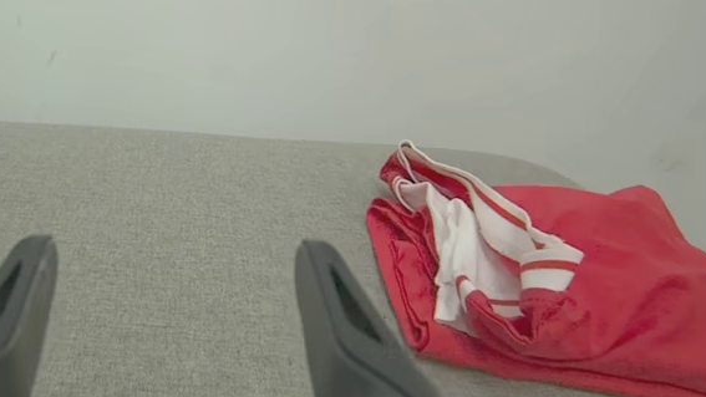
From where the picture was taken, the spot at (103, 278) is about 27 cm away.
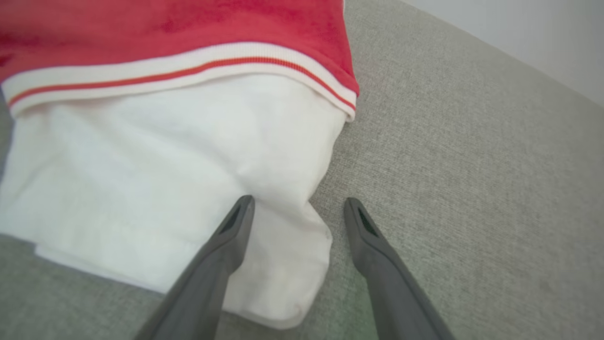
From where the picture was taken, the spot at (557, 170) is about 15 cm away.
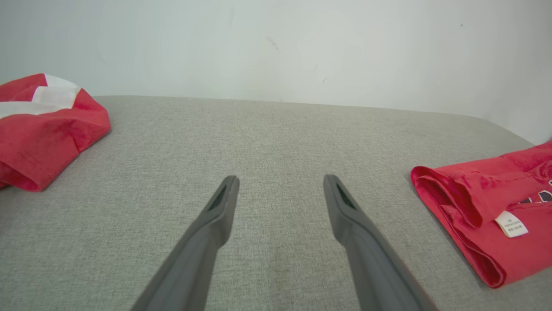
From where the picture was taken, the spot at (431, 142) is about 35 cm away.
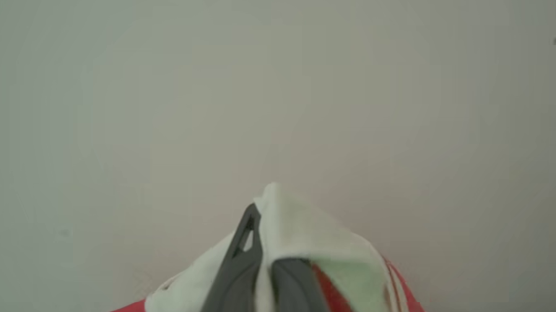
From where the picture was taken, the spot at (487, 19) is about 24 cm away.
